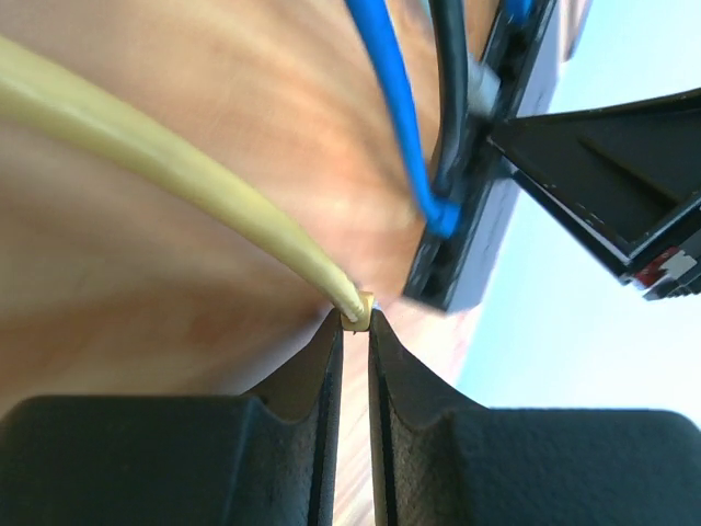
As far as I can tell, the spot at pixel <37, 272> is 6.4 cm from the camera.
From the camera's viewpoint, the farther of the spot at pixel <496, 422> and the spot at pixel <218, 161> is the spot at pixel <218, 161>.
The camera is separated from the spot at pixel <613, 359> by 52.9 cm.
The depth of the spot at pixel <573, 144> exceeds that of the spot at pixel <163, 60> by 10.3 cm.
The distance between the lens and the spot at pixel <638, 147> is 16.1 cm.
A straight line from the spot at pixel <37, 272> to the spot at pixel <613, 359> would be 60.5 cm long.
